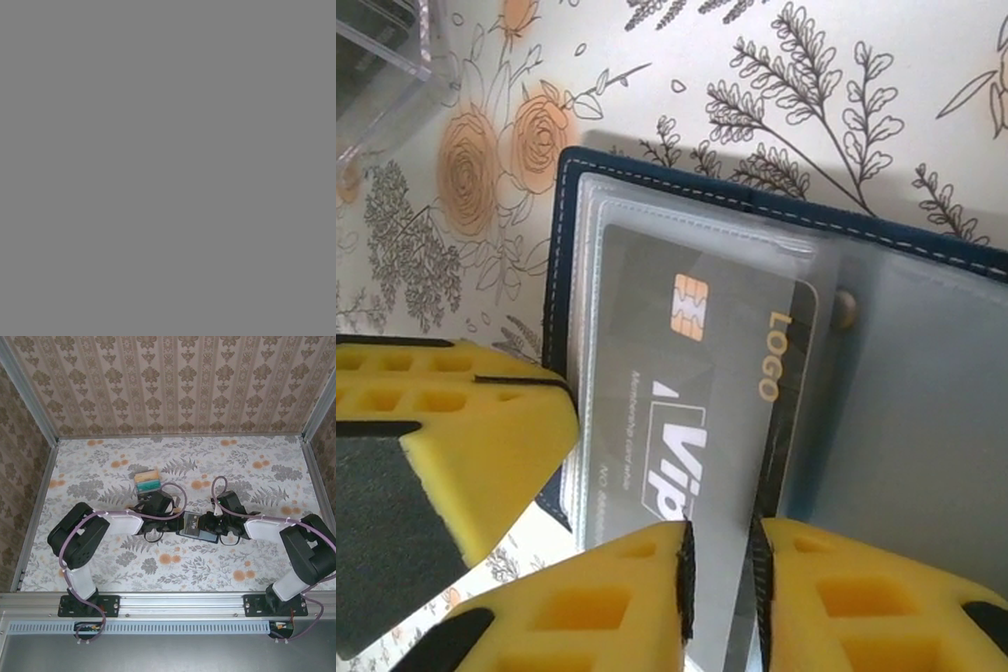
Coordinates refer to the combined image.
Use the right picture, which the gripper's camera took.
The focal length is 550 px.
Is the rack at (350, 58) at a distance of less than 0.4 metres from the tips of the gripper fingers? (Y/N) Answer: Y
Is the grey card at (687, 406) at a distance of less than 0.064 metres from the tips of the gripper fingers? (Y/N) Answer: Y
